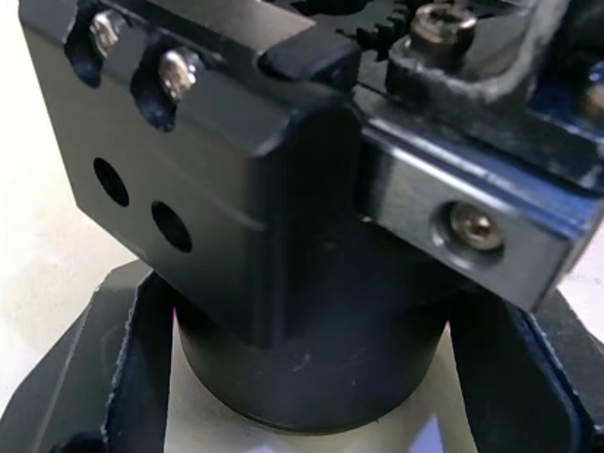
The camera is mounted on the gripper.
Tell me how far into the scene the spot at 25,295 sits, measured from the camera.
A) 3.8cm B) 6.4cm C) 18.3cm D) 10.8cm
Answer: D
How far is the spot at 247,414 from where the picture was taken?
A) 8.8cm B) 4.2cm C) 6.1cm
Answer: A
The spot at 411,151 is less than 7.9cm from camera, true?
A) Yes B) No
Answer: A
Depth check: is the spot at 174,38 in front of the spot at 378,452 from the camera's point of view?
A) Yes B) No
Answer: A
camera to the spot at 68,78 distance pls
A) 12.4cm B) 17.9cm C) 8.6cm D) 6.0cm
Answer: D
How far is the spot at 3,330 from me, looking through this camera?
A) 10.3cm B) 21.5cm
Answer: A
